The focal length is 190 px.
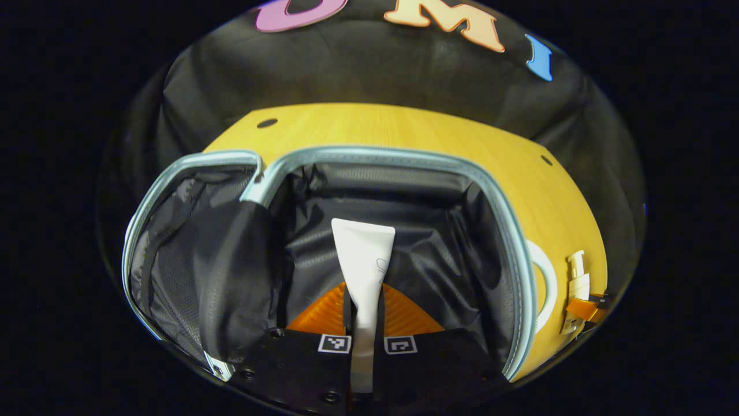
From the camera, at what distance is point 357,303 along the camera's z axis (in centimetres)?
11.1

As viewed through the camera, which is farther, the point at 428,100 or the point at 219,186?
the point at 428,100

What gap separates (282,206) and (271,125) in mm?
347

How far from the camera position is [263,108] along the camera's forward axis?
1.479 ft

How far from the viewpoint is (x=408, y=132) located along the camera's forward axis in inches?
14.04

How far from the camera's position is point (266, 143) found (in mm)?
314

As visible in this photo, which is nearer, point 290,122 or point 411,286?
point 411,286

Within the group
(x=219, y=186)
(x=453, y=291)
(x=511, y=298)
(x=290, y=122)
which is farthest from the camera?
(x=290, y=122)

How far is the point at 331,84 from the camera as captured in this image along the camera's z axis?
1.299ft

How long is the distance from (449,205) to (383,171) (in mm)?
88

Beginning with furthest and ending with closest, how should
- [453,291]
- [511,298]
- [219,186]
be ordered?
[219,186] > [453,291] > [511,298]

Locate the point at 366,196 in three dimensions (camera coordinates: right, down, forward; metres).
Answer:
(-0.002, -0.017, 0.195)

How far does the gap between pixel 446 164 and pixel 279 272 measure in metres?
0.197

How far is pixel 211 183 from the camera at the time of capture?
0.610 ft

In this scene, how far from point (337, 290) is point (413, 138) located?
33.9 centimetres

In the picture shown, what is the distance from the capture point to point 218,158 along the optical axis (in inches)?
6.85

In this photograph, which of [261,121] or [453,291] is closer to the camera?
[453,291]

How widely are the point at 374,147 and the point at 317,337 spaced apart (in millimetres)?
173

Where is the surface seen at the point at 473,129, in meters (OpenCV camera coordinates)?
(0.297, -0.264, 0.420)

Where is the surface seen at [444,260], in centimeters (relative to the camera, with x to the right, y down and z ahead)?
(7.5, 5.7, 16.8)

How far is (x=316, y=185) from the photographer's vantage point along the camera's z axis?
18.6 centimetres

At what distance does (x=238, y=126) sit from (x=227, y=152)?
0.342 m

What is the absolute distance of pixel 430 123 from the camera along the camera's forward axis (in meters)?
0.402
